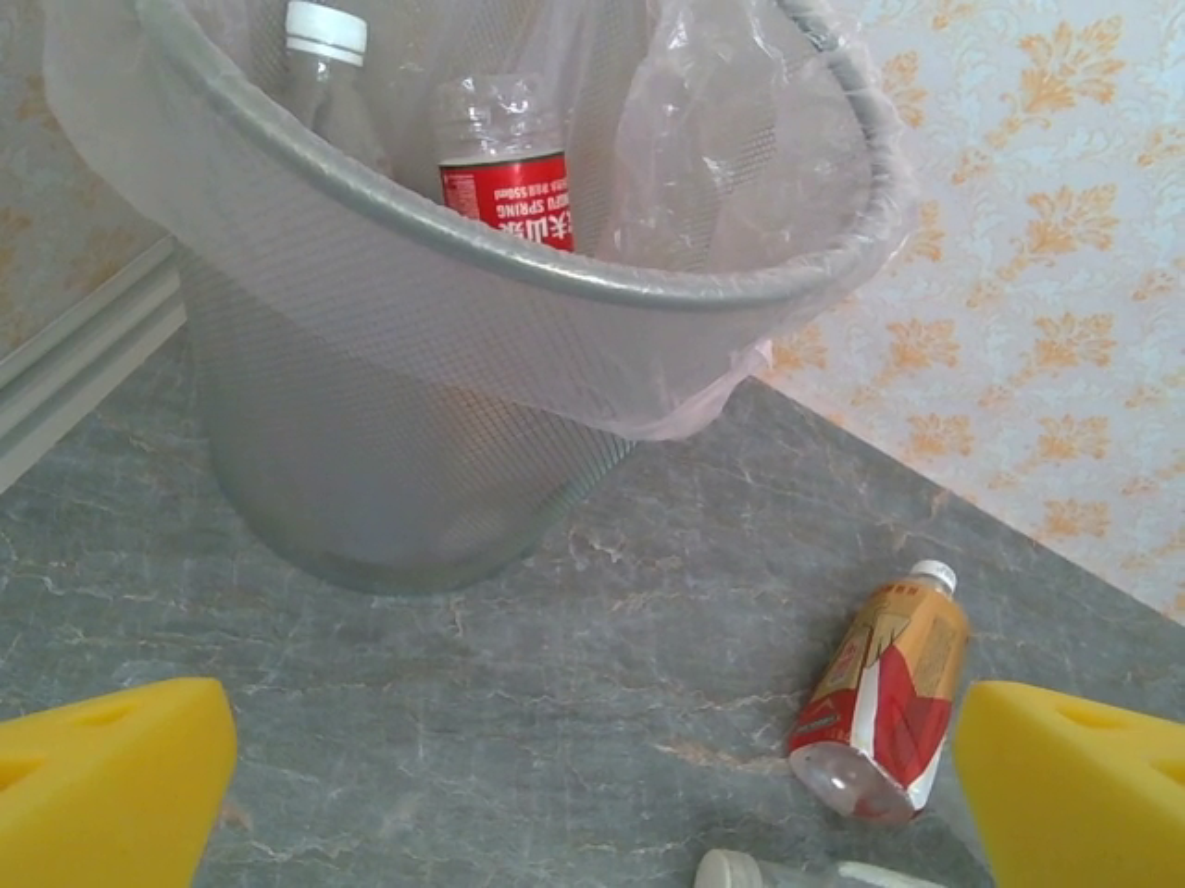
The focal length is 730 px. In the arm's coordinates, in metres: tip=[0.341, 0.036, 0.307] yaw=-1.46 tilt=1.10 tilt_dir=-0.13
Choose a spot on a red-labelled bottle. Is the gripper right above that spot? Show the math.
Red-labelled bottle: pixel (504, 176)
Going straight down, the gripper lands at: (320, 872)
Error right in the image ≈ 0.011 m
Error up in the image ≈ 0.281 m
Image right, in the arm's axes = (cos(yaw), sin(yaw)) = (cos(-1.46), sin(-1.46)) = (0.111, -0.994)
Image up, in the arm's axes = (-sin(yaw), cos(yaw)) = (0.994, 0.111)
Move = error right * image right + error up * image up = 0.011 * (0.111, -0.994) + 0.281 * (0.994, 0.111) = (0.281, 0.020) m
Target = tip + move = (0.341, 0.036) + (0.281, 0.020) = (0.622, 0.056) m
Distance to move = sqrt(0.281^2 + 0.020^2) = 0.282 m
Lined up (within 0.02 m)? 0.282 >= 0.02, so no
